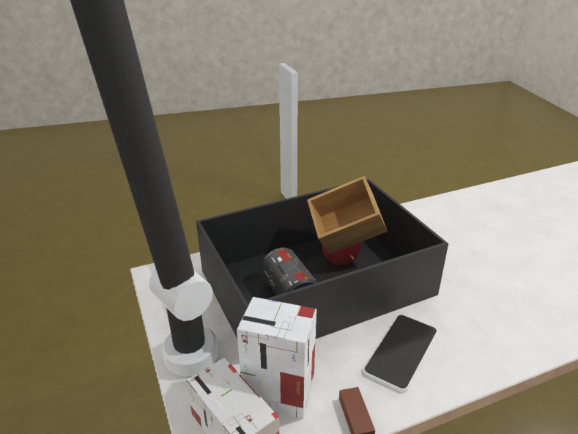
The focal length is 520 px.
> distance from camera to the phone at (401, 353) in centimeters? A rough figure will do. Just the number.
84
> Length of the straight line joining the can at (285, 271) and the phone at (401, 353) in centimeters? A rough figure will do. Just the number.
24
> Of the box at (278, 353) and pixel (7, 388), is the latter farther from the camera? Write 1 for yes and 0 for no.
1
> camera to the can at (285, 271) distance pls
Report lengths in centimeters. A rough figure will do. Just the number.
92
